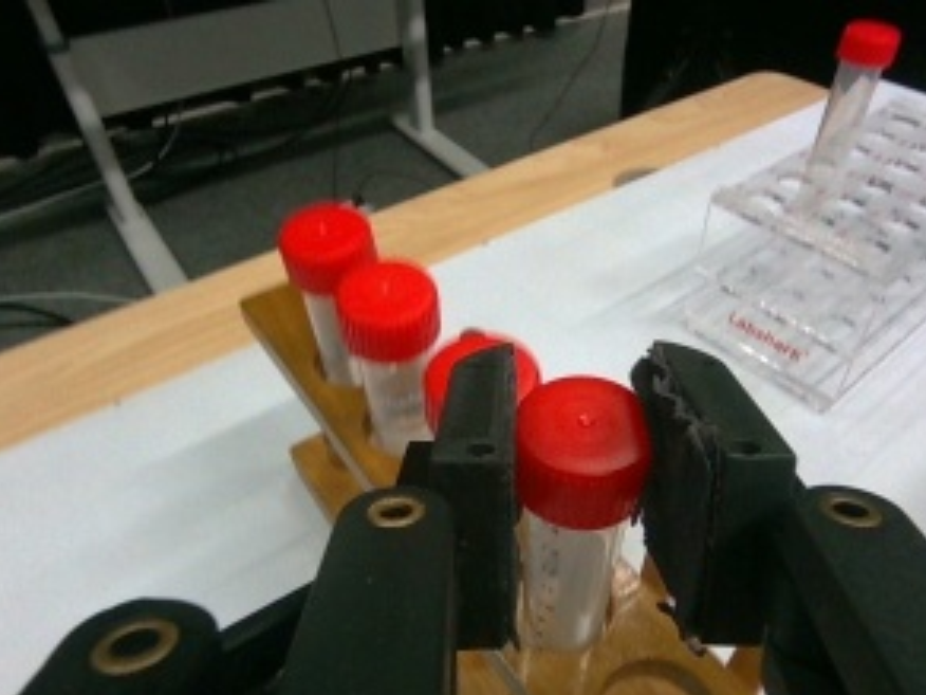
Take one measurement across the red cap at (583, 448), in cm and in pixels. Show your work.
Real size ≈ 1.9 cm
Edge pixels: (583, 379), (583, 528)
Apparent size = 528 - 379 = 149 px
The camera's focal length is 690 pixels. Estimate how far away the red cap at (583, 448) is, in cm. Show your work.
Depth = focal length * real size / apparent size = 690 * 1.9 / 149 = 8.8 cm
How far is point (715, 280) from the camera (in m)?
0.318
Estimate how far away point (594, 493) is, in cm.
8.4
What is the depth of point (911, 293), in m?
0.347
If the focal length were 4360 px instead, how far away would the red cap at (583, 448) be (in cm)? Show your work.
Depth = focal length * real size / apparent size = 4360 * 1.9 / 149 = 55.6 cm
